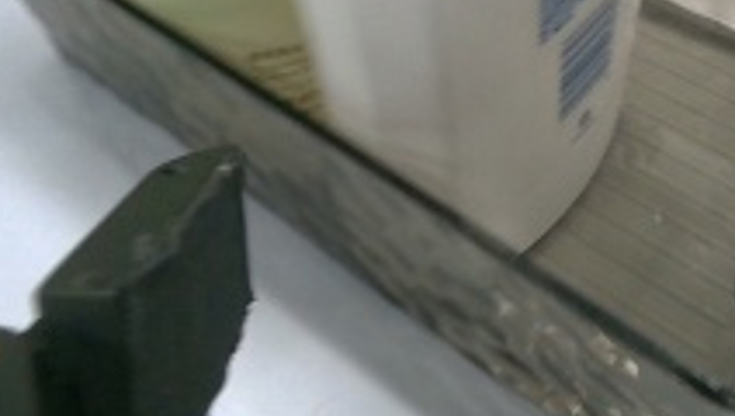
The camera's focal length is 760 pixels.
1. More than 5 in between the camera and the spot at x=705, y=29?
yes
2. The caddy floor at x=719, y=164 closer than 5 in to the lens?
no
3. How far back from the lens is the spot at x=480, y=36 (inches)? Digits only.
5.2
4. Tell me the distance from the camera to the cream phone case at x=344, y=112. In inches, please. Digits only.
cream phone case not found
